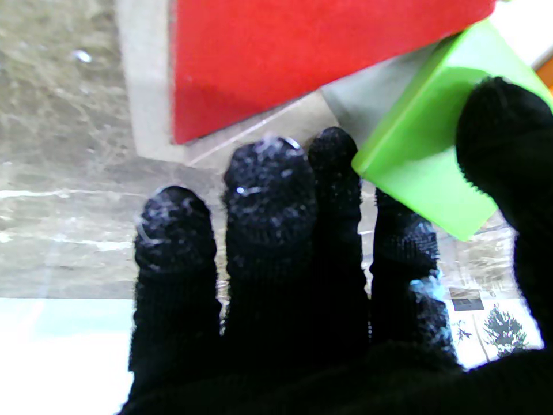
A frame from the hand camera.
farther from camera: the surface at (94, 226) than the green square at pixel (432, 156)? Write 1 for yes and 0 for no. 1
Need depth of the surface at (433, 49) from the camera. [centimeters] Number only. 7.7
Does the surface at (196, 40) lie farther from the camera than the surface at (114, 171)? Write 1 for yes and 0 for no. 0
